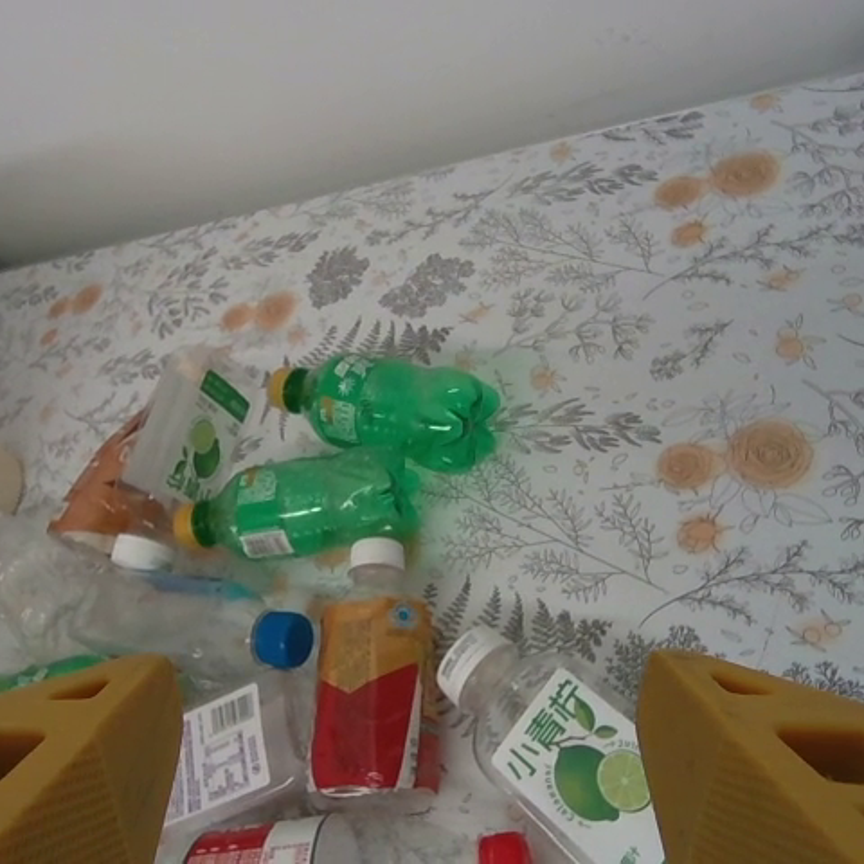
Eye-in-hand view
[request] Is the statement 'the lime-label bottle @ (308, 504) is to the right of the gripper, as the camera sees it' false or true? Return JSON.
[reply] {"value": "false"}
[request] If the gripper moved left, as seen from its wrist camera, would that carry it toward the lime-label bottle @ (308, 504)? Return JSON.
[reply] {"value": "yes"}
